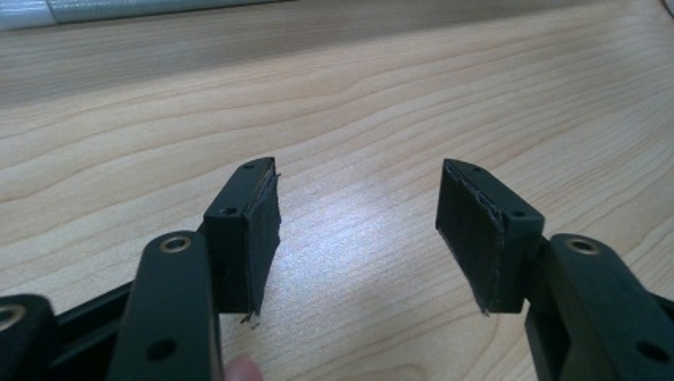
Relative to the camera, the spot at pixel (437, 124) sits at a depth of 18 centimeters.
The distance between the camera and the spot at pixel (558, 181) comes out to 18 centimeters.
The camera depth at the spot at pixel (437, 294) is 13 centimeters.
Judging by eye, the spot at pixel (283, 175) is 14 centimeters from the camera.
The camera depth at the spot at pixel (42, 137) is 13 centimeters.
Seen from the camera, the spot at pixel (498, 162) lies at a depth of 17 centimeters.
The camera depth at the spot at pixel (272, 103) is 16 centimeters.
